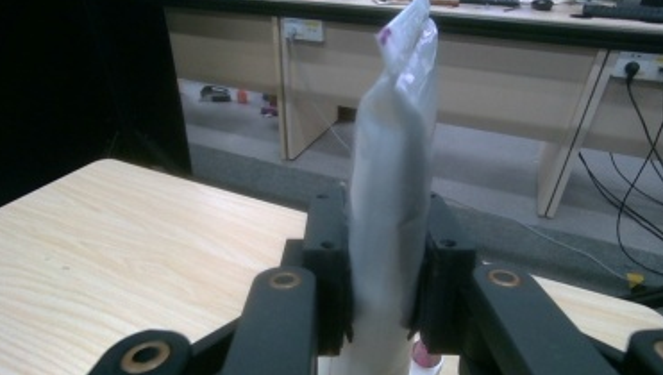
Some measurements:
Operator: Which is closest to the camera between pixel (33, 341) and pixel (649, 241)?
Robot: pixel (33, 341)
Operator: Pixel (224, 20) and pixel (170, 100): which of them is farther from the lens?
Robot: pixel (224, 20)
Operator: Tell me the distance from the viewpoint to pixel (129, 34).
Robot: 1.33 metres
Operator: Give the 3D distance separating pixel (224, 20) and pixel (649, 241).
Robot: 1.93 metres
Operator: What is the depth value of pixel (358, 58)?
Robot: 1.54 metres
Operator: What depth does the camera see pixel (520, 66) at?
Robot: 1.32 metres
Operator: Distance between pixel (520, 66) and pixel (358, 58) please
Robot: 0.60 metres
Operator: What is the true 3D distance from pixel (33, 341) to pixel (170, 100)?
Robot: 1.24 metres
